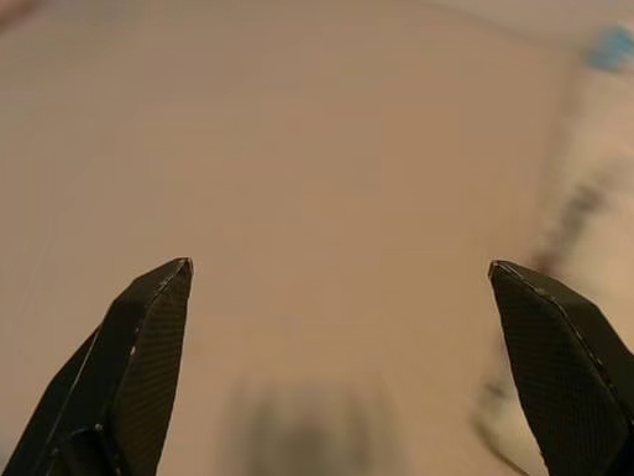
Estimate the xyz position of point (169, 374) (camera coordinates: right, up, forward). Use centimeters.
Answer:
(-2.7, -2.5, 9.2)

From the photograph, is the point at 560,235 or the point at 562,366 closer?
the point at 562,366

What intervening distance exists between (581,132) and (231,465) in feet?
1.711

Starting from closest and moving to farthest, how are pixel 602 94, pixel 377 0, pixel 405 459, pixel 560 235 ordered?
pixel 405 459, pixel 560 235, pixel 602 94, pixel 377 0

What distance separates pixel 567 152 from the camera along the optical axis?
585mm

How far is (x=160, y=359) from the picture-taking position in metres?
0.087

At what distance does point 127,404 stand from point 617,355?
0.074 metres

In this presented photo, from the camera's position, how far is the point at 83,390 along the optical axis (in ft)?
0.234

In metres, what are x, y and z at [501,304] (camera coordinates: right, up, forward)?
(0.040, -0.014, 0.111)

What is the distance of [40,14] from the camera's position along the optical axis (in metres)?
0.781

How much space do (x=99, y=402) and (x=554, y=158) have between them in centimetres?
63.1

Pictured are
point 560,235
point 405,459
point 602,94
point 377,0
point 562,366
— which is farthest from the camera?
point 377,0

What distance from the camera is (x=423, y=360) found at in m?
0.435

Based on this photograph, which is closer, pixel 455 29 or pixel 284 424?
pixel 284 424

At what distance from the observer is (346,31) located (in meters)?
0.767

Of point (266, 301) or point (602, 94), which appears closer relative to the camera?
point (266, 301)

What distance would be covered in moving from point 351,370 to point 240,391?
0.303ft

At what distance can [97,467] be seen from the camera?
0.230 ft

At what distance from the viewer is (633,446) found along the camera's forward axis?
7.0cm

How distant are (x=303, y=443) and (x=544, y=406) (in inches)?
12.89

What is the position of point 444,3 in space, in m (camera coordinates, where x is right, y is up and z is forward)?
(0.211, 0.389, 0.817)

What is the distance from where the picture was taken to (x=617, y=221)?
427 mm
